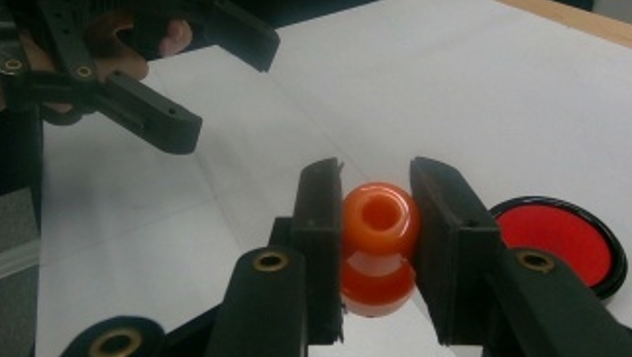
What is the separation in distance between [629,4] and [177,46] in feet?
5.64

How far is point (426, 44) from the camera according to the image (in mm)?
423

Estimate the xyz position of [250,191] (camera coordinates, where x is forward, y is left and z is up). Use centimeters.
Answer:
(28.6, 4.3, -0.8)

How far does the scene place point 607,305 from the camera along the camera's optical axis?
193 mm

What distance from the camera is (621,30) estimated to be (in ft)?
1.44

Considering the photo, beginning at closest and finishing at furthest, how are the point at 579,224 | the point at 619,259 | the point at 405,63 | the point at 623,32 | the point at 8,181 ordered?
1. the point at 619,259
2. the point at 579,224
3. the point at 405,63
4. the point at 623,32
5. the point at 8,181

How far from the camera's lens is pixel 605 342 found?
51 millimetres

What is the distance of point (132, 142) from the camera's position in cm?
34.7

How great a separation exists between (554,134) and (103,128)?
356 mm

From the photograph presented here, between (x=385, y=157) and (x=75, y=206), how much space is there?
0.21 meters

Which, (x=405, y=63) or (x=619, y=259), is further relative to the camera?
(x=405, y=63)

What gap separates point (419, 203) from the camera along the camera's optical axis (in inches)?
3.26

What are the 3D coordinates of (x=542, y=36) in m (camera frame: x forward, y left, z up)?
(0.410, -0.227, 0.142)

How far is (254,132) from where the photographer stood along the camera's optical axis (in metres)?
0.34

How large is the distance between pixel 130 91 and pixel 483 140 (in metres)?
0.23

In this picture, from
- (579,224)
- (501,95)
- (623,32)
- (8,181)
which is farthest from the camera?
(8,181)

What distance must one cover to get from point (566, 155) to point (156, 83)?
36.2 centimetres

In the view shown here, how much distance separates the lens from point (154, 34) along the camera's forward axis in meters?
0.24

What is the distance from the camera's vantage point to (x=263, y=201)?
27.7 centimetres

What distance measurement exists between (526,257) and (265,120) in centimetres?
29.7

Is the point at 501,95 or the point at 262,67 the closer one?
the point at 262,67

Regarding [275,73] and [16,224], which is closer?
[275,73]

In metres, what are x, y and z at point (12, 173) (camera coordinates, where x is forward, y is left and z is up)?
(1.217, 0.836, 0.014)
